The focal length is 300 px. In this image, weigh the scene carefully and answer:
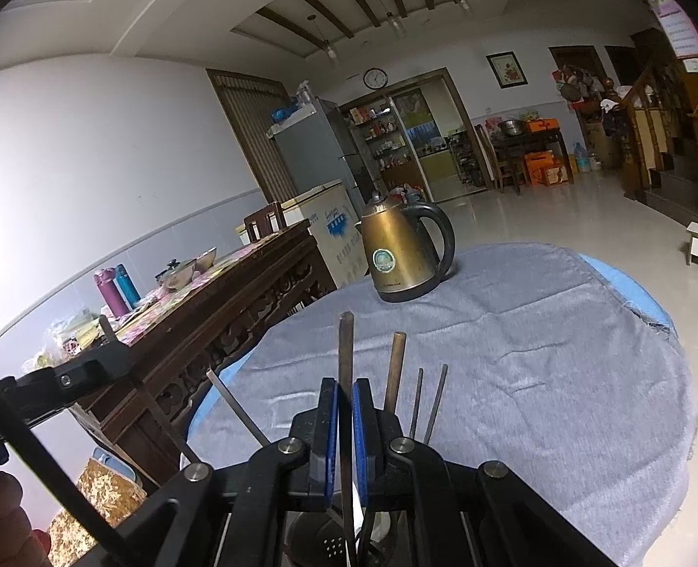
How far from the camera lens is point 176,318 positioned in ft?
1.87

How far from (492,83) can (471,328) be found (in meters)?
4.68

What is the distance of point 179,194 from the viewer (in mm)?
1752

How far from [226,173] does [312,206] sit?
34.41 inches

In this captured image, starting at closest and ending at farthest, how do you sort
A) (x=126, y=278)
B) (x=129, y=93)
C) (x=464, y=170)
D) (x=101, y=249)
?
(x=126, y=278) < (x=101, y=249) < (x=129, y=93) < (x=464, y=170)

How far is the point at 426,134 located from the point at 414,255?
452.2 centimetres

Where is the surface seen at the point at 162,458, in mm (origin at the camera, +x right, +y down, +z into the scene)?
(-371, 341, 438)

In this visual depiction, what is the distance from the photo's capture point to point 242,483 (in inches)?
2.25

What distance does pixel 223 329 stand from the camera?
2.251 feet

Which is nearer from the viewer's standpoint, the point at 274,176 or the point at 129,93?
the point at 129,93

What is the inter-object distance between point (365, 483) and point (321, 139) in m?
3.16

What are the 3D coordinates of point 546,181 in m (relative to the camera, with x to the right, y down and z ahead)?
(2.613, -1.414, 3.217)

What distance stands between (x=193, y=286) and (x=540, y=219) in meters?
2.77

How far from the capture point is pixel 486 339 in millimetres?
412

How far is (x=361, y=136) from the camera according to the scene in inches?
152.07

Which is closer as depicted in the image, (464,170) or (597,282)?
(597,282)

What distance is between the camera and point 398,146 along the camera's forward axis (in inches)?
173.90

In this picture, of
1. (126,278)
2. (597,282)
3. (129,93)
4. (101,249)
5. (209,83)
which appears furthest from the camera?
(209,83)

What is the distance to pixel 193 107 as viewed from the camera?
78.07 inches

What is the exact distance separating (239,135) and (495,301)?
9.152 ft

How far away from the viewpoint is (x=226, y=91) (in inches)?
94.80

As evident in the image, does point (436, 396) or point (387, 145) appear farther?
point (387, 145)

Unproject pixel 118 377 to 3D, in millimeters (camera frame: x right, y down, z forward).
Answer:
(-109, 42, 106)
